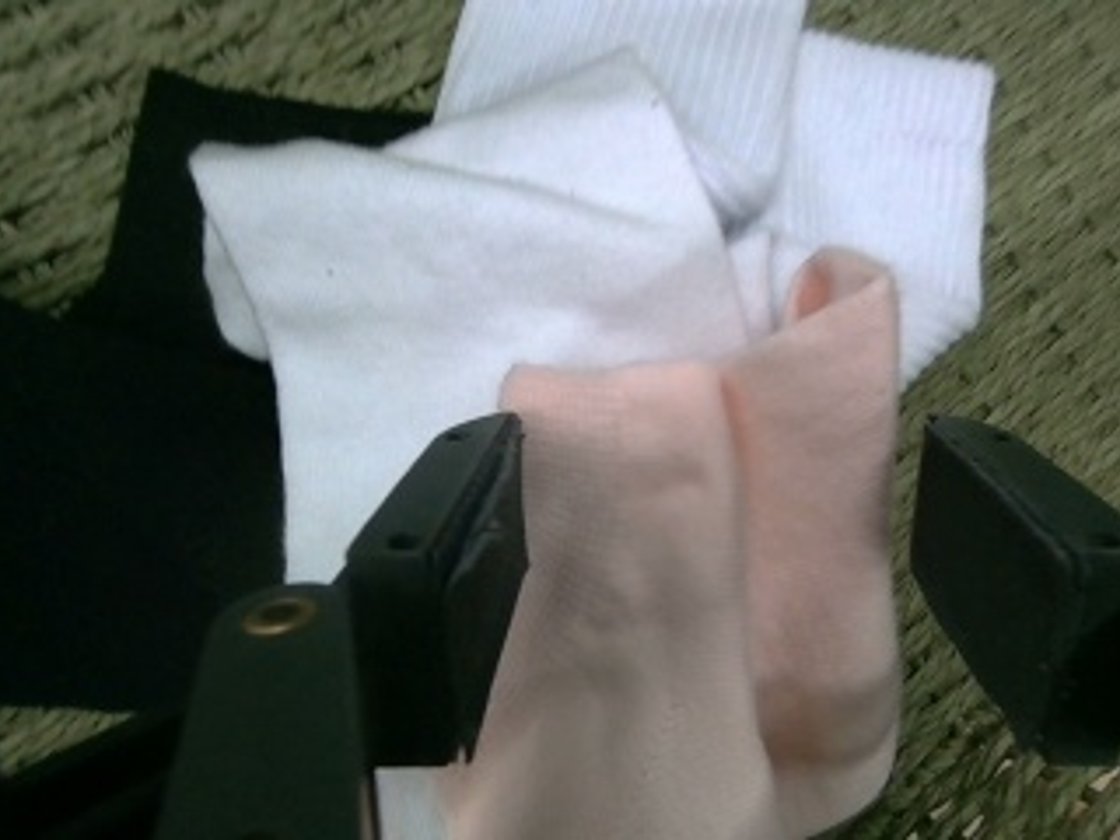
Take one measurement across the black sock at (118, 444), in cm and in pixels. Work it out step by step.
Actual size: about 11.5 cm
Opposite edges: (74, 705), (181, 81)
Size in pixels = sqrt((181 - 74)^2 + (705 - 81)^2) = 633 px
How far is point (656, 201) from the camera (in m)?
0.130
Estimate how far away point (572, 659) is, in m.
0.106
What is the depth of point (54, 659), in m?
0.133
